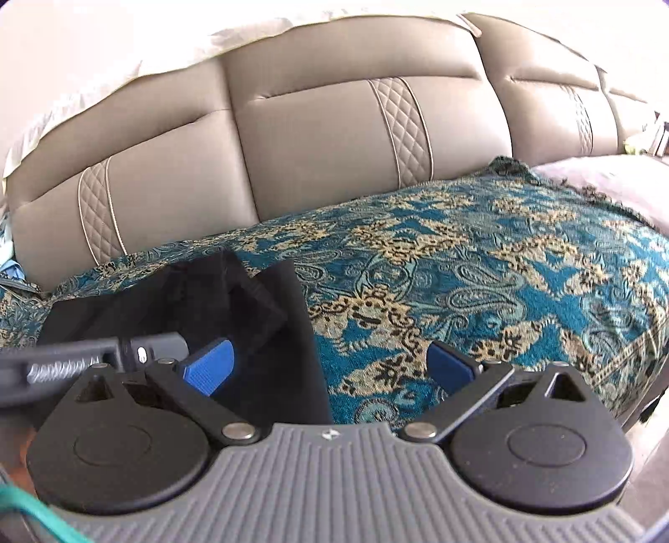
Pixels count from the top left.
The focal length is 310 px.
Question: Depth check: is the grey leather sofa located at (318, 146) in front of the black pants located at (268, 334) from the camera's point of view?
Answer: no

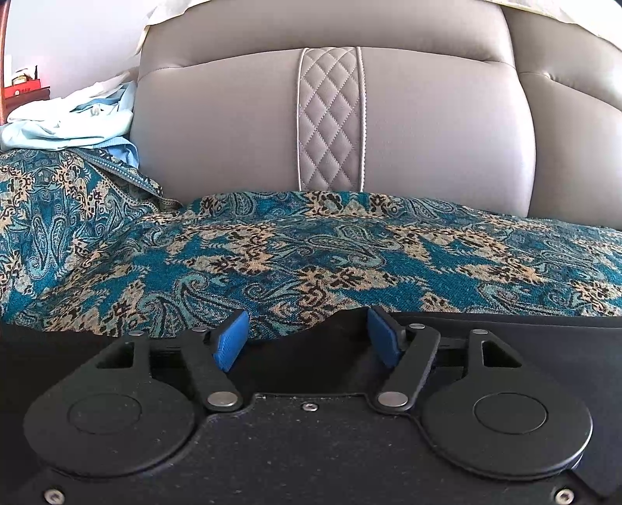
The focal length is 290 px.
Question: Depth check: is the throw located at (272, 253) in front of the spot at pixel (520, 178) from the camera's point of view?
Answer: yes

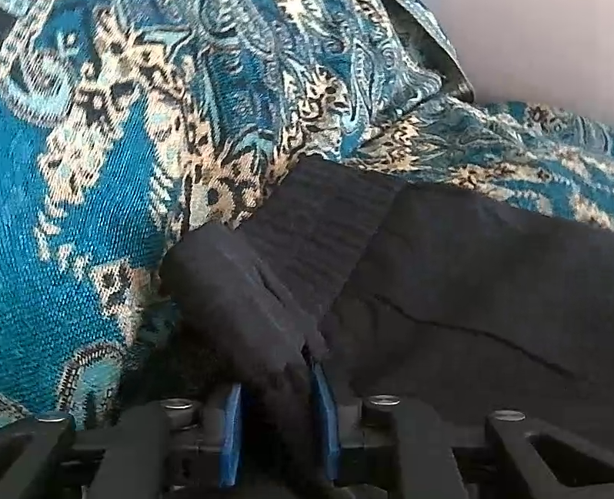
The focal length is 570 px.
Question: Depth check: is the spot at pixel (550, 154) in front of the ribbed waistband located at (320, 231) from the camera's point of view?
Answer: no

